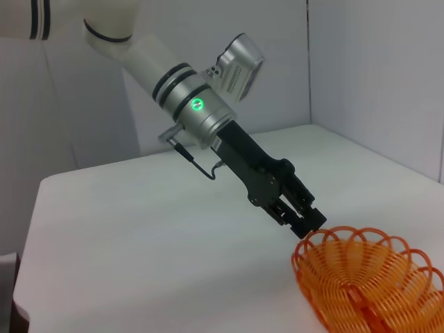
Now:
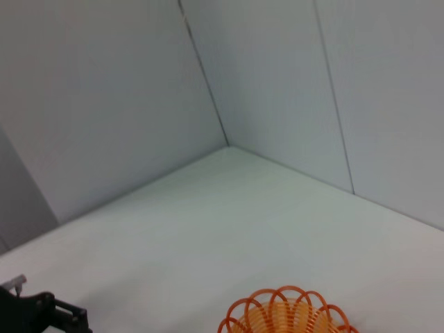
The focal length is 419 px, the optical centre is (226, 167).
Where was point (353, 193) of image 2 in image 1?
[439, 181]
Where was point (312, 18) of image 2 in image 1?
out of view
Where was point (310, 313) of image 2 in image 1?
[388, 256]
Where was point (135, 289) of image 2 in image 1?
[209, 214]
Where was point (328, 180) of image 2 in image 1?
[414, 168]
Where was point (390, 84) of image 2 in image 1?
out of view
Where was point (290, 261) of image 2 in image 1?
[365, 223]
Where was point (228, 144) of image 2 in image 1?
[311, 122]
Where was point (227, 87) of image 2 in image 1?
[329, 64]
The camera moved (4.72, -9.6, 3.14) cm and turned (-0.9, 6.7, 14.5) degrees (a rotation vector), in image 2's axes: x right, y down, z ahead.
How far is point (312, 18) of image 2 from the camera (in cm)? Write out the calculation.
Same point in image 1: out of view, so can't triangulate
Estimated depth ~ 53.5 cm
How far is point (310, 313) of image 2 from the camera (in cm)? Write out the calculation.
Same point in image 1: (388, 256)
Lens distortion: small
Corrected for the turn = (388, 256) rotated by (0.9, -6.7, -14.5) degrees = (349, 210)
Disparity in y = 210 - 313 = -103 px
Pixels from centre = 210 - 167 = 43 px
Depth = (focal length * move down - pixels from centre * move ahead) / disparity = (419 * (-9.6) - 43 * 3.14) / (-103) = (-4022.4 - 135.02) / (-103) = -4157.42 / (-103) = 40.4 cm
